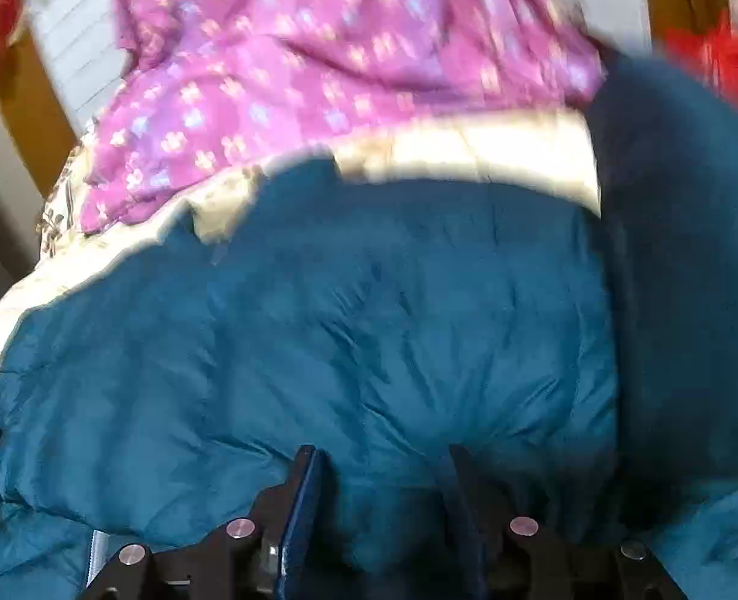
**Question:** Quick one: depth of the jacket located at (341, 326)?
1: 3.7 in 2: 1.9 in 3: 14.2 in 4: 7.2 in
**Answer:** 4

**Question:** Calculate the distance from point (348, 417) to the jacket located at (341, 326).
1: 3.7 in 2: 2.0 in
**Answer:** 2

**Question:** I want to know how far point (201, 451) is from point (153, 306).
1: 5.9 in 2: 9.3 in
**Answer:** 1

**Question:** What's the range from the camera to point (348, 417)?
1: 8.4 in 2: 12.2 in 3: 5.7 in 4: 17.9 in
**Answer:** 3

**Question:** Depth of point (201, 451) from the viewer?
1: 16.3 in 2: 9.7 in 3: 27.4 in 4: 5.8 in
**Answer:** 4

